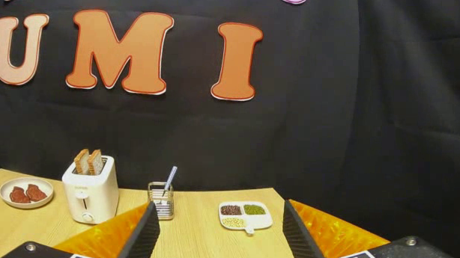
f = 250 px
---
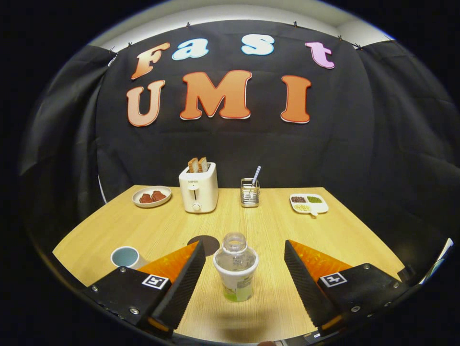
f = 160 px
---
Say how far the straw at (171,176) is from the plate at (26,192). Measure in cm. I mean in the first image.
Roughly 50.4 centimeters.
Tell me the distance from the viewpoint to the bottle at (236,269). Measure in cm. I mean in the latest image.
Roughly 15.5 centimeters.
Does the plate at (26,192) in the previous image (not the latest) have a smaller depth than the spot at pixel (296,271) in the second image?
No.
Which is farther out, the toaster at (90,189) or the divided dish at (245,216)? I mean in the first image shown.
The divided dish.
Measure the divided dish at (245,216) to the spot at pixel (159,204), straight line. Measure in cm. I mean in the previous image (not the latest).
Roughly 24.7 centimeters.
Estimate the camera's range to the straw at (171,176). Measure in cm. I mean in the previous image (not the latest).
Roughly 70.8 centimeters.
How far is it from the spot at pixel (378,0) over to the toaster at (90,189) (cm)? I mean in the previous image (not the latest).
Roughly 122.2 centimeters.
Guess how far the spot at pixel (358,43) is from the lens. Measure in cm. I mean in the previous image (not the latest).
Roughly 86.1 centimeters.
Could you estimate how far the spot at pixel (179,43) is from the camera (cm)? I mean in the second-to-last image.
Roughly 74.0 centimeters.
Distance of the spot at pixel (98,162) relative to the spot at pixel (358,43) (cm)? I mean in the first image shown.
Roughly 107.1 centimeters.
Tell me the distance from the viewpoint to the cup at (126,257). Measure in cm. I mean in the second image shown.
Roughly 23.5 centimeters.
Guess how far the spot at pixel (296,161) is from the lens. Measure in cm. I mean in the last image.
Roughly 72.5 centimeters.
